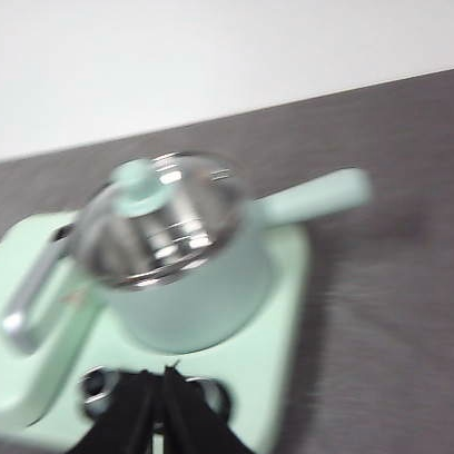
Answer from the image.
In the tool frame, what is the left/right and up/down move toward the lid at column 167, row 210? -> 0.9 centimetres right, 2.8 centimetres down
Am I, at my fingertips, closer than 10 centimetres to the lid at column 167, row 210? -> no
